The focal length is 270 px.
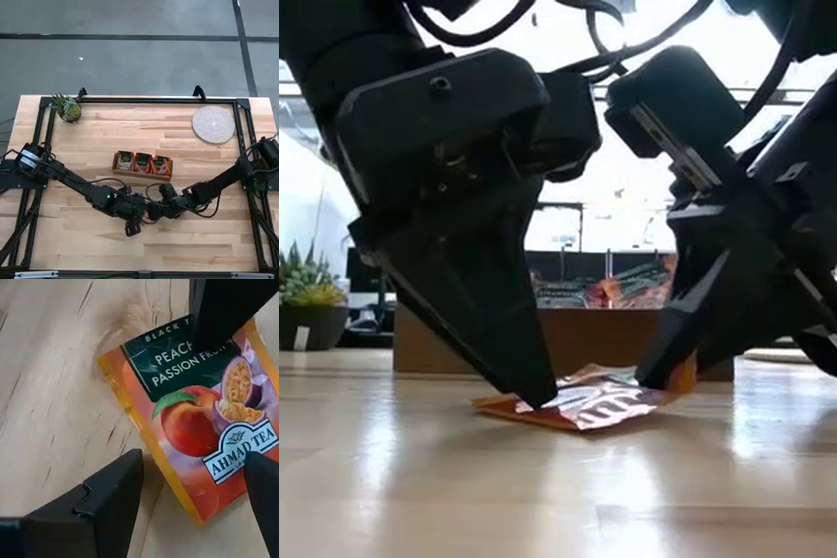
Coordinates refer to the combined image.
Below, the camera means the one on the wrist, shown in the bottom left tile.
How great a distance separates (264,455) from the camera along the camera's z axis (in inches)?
3.76

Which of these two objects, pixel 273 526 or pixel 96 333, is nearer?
pixel 273 526

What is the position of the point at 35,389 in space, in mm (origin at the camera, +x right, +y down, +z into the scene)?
(-35, -10, 97)

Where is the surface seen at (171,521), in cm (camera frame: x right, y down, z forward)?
(1.1, 3.6, 9.3)

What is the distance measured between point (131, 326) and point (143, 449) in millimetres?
46

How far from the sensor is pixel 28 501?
93 millimetres

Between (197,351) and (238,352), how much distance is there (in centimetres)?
1.6

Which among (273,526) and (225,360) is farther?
(225,360)

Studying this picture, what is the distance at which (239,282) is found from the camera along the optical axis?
2.88 inches

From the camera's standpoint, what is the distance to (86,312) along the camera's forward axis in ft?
0.33

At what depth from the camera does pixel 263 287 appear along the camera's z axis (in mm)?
74

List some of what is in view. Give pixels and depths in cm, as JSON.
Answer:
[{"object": "tea sachet", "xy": [209, 420], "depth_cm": 9.7}]

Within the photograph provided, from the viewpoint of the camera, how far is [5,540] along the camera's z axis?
0.04 m

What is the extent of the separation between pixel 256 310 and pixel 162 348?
3.5 centimetres

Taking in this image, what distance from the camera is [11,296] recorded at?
100 millimetres

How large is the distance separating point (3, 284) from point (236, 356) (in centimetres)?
8.7

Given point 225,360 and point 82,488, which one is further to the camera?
point 225,360

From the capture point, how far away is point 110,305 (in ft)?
0.34
